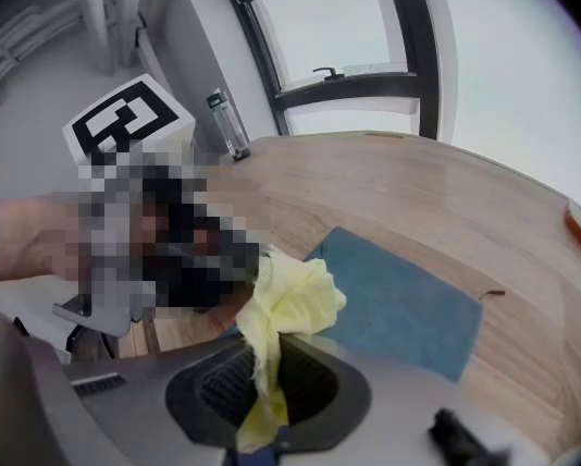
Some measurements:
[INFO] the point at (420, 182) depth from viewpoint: 0.221 meters.
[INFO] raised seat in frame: False.
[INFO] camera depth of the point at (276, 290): 0.106 meters.
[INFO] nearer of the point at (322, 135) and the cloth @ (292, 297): The cloth @ (292, 297).
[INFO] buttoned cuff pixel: Not in frame.
